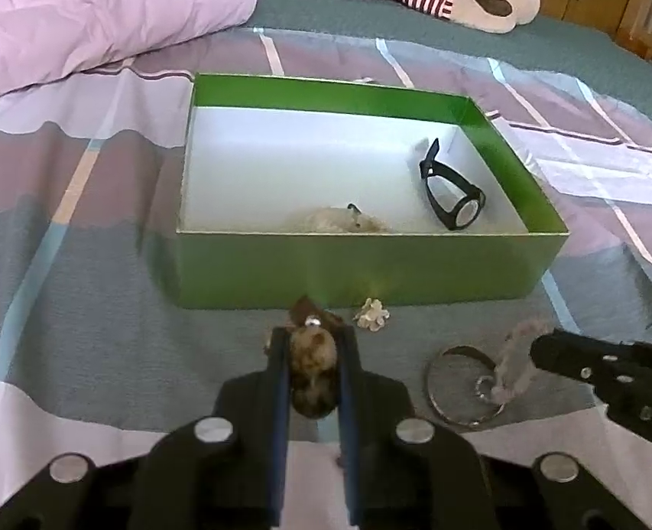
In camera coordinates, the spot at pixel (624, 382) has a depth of 16 cm.
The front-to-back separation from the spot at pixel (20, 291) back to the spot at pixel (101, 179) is 11 cm.
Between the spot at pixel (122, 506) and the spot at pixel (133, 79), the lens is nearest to the spot at pixel (122, 506).
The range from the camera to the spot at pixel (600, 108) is 72 cm.
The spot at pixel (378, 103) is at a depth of 43 cm.
